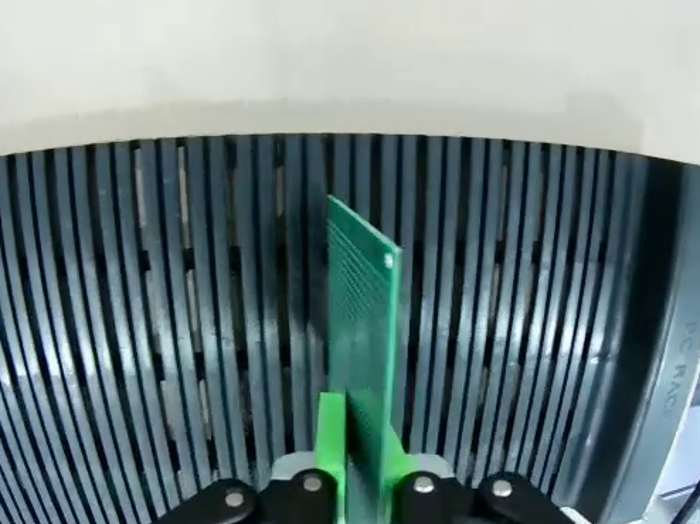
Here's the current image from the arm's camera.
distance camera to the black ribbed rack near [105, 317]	171 mm
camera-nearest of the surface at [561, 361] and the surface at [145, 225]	the surface at [145, 225]
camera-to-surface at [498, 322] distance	191 mm
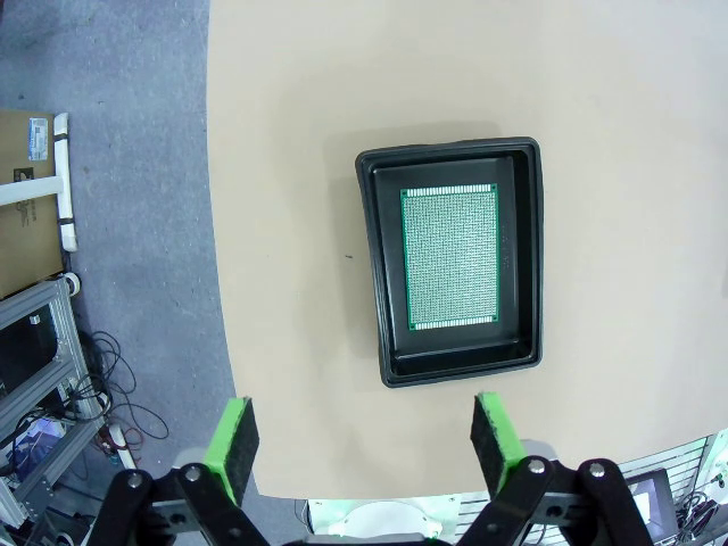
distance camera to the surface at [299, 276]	335 mm
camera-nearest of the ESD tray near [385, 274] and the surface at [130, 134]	the ESD tray near [385, 274]
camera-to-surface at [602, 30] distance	271 mm
